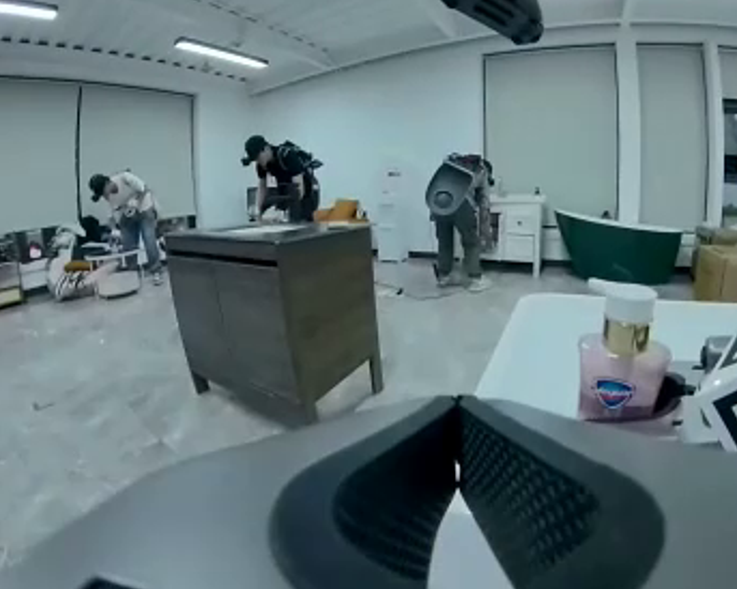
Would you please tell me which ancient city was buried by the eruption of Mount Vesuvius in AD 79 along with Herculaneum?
Pompeii
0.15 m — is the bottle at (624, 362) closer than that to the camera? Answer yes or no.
no
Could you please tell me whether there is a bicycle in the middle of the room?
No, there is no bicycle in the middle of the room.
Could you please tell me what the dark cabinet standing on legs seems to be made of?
It seems to be made of dark wood or a wood-like material.
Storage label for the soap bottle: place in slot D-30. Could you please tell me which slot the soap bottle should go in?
Slot D-30
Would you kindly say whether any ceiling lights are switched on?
Yes, they are on.
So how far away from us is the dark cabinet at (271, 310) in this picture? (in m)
Estimated at 1.04 m.
